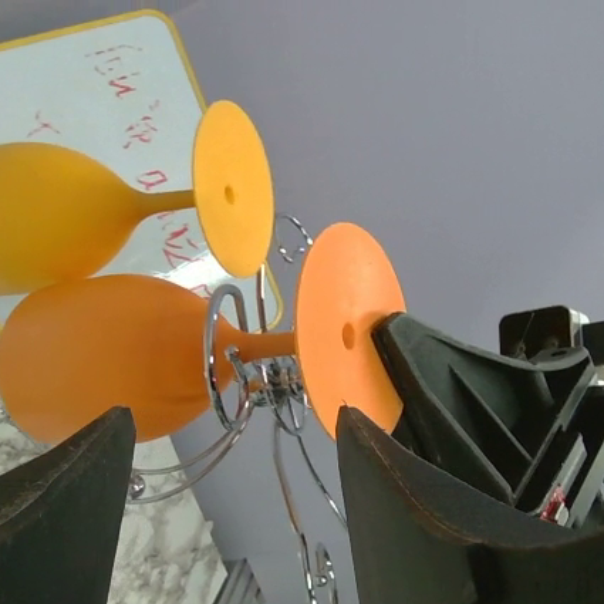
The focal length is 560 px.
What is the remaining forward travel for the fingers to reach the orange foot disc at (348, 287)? About 54 millimetres.
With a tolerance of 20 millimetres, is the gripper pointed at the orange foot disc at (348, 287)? no
